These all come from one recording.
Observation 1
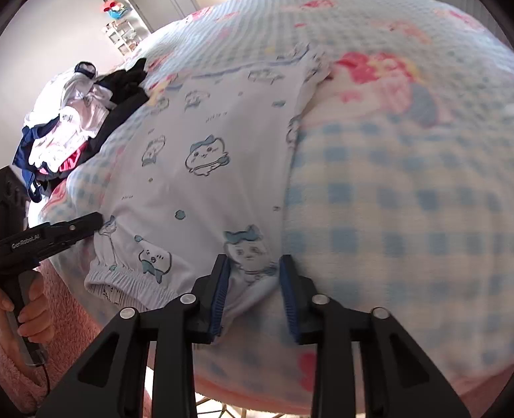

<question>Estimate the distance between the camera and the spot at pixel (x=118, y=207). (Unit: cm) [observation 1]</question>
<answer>It's roughly 18.0 centimetres from the lens.</answer>
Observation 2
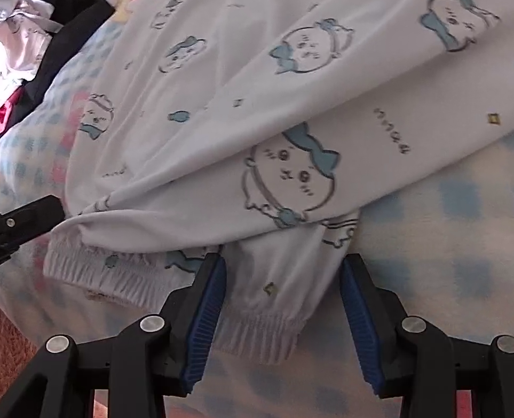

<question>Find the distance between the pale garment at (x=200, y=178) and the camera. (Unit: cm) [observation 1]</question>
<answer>Its depth is about 15.3 centimetres.</answer>
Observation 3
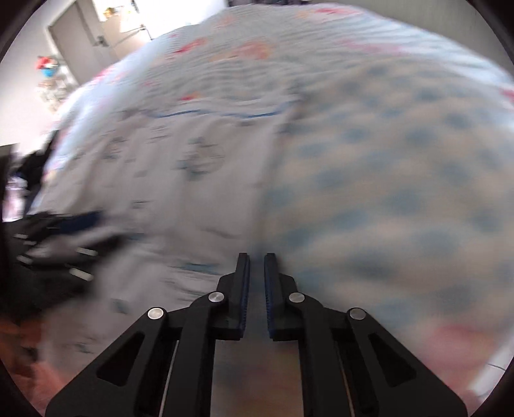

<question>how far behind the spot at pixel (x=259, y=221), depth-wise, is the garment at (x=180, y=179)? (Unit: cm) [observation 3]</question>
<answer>Estimated 2.7 centimetres.</answer>
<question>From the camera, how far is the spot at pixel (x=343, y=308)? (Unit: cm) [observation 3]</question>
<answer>Looks like 8.3 centimetres.</answer>
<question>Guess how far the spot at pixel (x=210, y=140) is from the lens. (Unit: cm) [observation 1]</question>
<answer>Roughly 17.1 centimetres from the viewpoint.</answer>
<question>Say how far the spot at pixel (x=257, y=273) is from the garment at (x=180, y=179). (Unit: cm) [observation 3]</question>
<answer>I'd say 9.3 centimetres.</answer>
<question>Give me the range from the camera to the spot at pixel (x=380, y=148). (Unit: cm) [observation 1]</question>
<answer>Estimated at 12.2 centimetres.</answer>
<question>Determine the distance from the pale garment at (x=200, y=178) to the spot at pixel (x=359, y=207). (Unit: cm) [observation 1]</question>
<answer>11.5 centimetres</answer>
